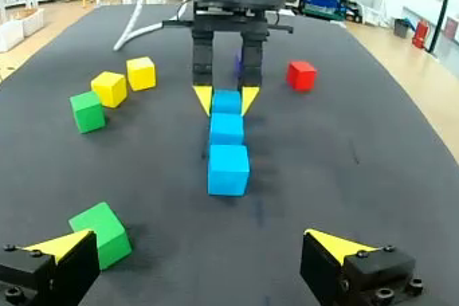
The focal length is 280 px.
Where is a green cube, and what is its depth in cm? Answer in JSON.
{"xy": [113, 244], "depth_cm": 16.4}
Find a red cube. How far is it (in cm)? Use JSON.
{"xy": [301, 71], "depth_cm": 36.2}
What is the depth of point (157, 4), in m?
0.680
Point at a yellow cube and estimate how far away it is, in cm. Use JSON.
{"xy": [110, 85], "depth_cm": 30.3}
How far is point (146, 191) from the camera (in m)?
0.230
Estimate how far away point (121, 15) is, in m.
0.611
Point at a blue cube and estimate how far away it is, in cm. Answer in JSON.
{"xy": [230, 159], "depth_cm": 22.4}
